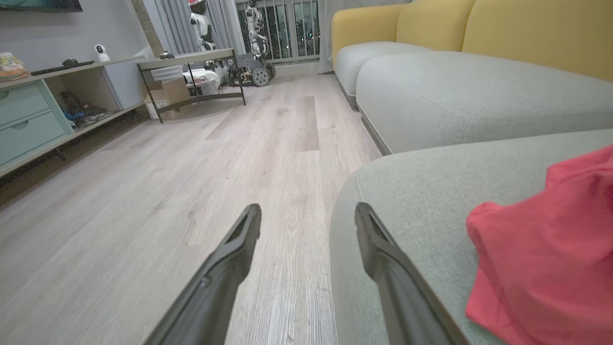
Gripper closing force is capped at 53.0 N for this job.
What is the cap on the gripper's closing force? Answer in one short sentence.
The gripper's closing force is capped at 53.0 N.
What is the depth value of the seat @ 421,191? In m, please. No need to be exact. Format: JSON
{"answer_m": 0.27}
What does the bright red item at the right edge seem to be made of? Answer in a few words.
Soft fabric
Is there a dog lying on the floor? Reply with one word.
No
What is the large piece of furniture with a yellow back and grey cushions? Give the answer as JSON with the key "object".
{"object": "sofa"}
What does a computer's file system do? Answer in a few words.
Organizes stored files
